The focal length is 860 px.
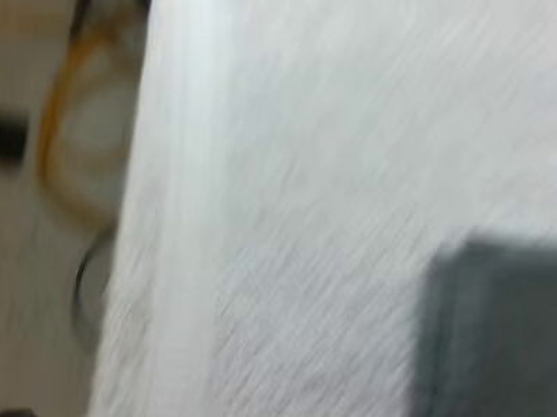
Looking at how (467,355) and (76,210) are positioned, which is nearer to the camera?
(467,355)

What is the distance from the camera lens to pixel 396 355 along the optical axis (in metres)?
0.38

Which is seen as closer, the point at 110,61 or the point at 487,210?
the point at 487,210

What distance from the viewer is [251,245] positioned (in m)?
0.41

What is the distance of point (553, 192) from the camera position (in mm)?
377

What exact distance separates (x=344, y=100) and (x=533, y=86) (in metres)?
0.09

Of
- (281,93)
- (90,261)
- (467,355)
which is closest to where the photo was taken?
(467,355)

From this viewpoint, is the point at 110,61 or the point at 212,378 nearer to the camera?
the point at 212,378

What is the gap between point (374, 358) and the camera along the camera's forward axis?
37.7 centimetres

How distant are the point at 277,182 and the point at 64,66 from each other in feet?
3.02

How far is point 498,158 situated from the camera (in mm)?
389

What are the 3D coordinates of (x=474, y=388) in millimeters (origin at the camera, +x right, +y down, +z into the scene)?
(79, 73, 339)

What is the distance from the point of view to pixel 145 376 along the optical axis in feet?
1.32

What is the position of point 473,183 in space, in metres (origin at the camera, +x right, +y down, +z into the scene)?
(0.089, -0.012, 0.388)

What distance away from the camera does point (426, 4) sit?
1.378 feet

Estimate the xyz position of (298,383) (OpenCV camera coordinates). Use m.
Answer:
(0.009, 0.079, 0.383)

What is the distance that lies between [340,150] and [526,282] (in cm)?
11.3

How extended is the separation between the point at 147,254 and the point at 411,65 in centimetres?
15.6

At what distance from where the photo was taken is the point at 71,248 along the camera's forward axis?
1.18m

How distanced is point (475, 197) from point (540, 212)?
0.098ft

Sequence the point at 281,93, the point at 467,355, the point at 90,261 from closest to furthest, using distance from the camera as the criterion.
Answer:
the point at 467,355, the point at 281,93, the point at 90,261

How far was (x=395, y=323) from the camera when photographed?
0.38 meters

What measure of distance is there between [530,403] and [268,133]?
180 millimetres
